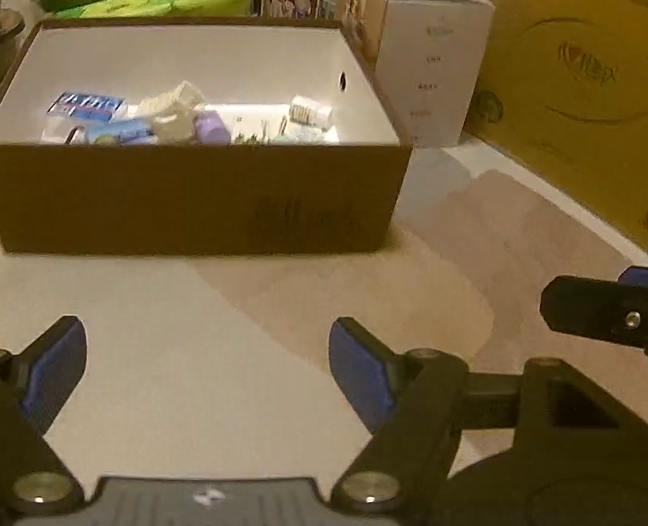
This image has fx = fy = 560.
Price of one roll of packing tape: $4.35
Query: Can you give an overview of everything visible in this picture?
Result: A dark gripper with blue pads on its fingertips is in the foreground, above a pale surface with beige and pinkish patches. Beyond it sits an open container with a white interior holding an assortment of small items. Other boxes, one whitish and one yellowish-brown, stand toward the back right.
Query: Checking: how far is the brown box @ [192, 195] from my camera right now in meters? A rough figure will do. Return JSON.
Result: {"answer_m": 0.42}
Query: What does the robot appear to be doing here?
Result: It seems to be getting ready to pick up or place items at a box of small objects.
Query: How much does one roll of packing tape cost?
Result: One roll of packing tape costs $4.35.
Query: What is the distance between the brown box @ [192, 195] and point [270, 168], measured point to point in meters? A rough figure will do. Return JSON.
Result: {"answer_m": 0.06}
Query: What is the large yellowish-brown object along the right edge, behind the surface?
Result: It looks like a large cardboard box with some faint printing on its side.
